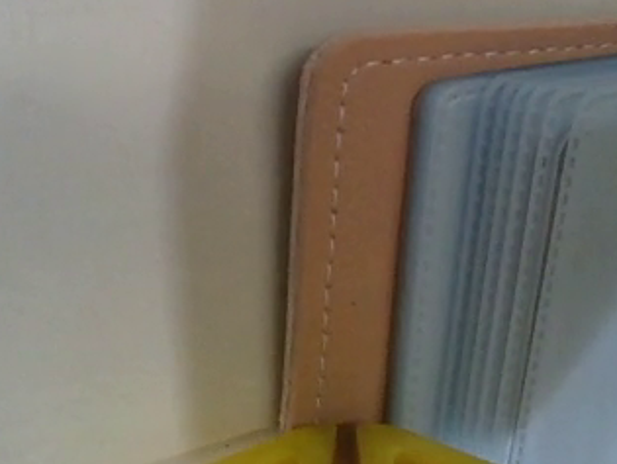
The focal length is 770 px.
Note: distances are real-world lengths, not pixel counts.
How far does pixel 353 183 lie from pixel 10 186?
0.033 m

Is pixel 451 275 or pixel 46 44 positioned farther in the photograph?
pixel 451 275

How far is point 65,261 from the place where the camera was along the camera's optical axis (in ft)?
0.240

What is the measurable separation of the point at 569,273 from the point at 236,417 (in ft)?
0.139

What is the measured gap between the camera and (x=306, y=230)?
0.265 feet

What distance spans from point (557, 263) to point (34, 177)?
0.189ft

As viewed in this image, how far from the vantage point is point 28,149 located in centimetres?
6.7

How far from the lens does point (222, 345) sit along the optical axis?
86 millimetres

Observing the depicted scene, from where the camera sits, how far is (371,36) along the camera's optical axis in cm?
7.6

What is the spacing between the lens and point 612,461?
0.112 meters

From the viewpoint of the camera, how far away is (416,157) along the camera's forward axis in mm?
80

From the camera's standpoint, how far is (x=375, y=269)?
8.4 centimetres

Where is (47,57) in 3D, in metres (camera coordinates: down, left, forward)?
(-0.015, 0.022, 0.065)

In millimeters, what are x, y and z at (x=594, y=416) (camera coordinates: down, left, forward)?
(25, -39, 105)

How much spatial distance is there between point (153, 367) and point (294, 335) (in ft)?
0.050

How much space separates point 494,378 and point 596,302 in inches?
0.63

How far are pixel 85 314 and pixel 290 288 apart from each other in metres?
0.022

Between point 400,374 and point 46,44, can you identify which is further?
point 400,374

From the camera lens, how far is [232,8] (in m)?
0.071

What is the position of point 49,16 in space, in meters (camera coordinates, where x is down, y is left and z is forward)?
(-0.018, 0.021, 0.063)
